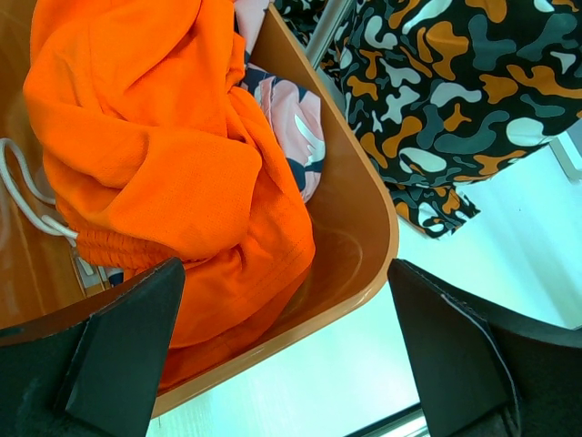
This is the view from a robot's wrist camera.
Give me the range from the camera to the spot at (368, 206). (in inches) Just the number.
11.6
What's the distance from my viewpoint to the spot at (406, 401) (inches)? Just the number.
15.3
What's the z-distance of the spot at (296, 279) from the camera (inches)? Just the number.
12.1
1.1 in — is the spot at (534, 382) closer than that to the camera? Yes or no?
No
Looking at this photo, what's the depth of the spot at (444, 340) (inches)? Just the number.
3.9
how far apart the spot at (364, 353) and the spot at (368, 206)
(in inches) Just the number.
7.5
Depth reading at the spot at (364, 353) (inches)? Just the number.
15.6
